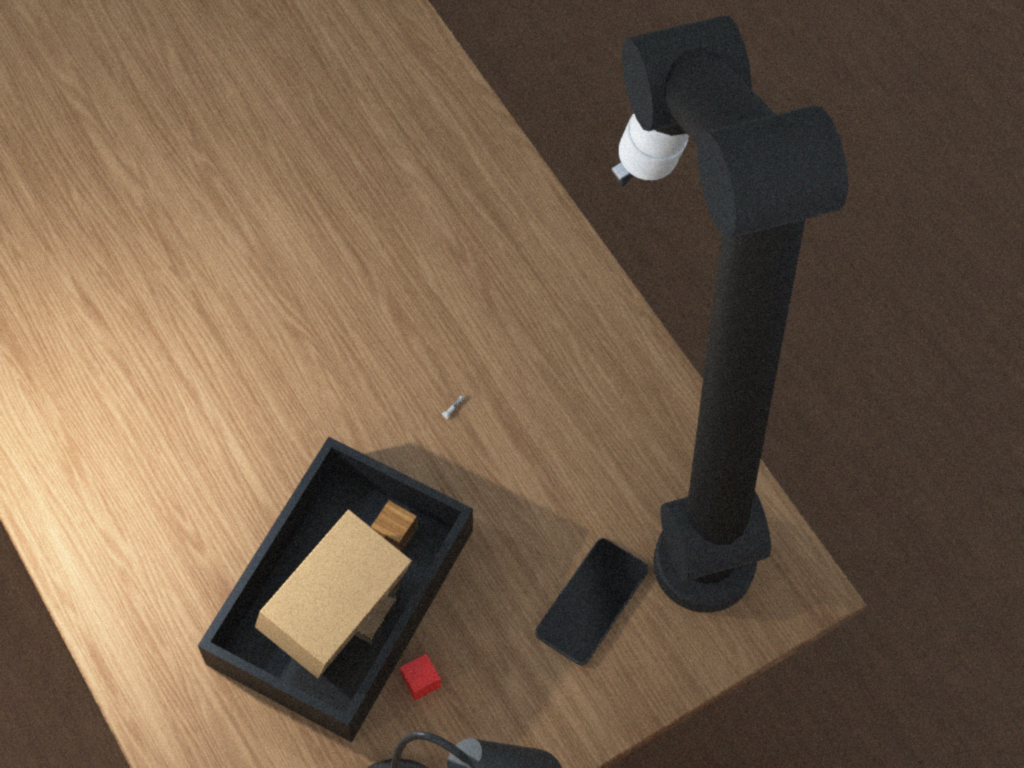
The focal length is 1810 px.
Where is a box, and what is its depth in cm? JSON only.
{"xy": [332, 593], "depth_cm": 206.2}
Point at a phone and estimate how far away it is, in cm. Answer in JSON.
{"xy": [591, 601], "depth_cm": 218.9}
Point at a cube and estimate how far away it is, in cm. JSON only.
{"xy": [420, 677], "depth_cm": 211.6}
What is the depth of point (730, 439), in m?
1.88
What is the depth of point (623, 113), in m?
3.47
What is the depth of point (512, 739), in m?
2.12
